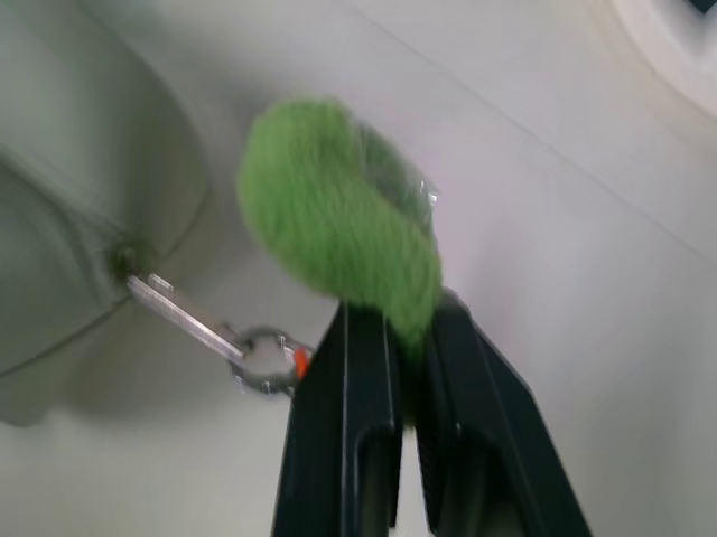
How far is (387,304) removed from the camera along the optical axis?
0.069m

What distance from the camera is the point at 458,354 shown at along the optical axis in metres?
0.065

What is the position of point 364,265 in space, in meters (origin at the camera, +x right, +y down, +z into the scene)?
(0.002, 0.000, 0.069)

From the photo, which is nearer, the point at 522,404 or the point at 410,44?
the point at 522,404

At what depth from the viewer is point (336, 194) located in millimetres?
69

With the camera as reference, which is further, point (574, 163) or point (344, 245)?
point (574, 163)

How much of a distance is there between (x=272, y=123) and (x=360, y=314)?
35 mm

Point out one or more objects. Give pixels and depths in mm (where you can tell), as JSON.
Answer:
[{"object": "green plush keychain", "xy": [337, 229], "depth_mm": 68}, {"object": "shiny metal clasp", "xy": [207, 331]}]

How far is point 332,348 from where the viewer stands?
6.5 cm

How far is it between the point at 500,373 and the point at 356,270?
0.026m

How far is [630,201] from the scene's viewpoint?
0.267m

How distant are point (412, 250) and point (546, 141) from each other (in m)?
0.243

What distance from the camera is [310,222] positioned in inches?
2.68

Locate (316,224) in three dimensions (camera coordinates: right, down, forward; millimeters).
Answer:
(-6, -7, 68)

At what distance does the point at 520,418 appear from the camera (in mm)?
63

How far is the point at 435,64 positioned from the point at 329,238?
25.1 cm

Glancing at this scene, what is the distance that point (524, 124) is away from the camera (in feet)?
0.900
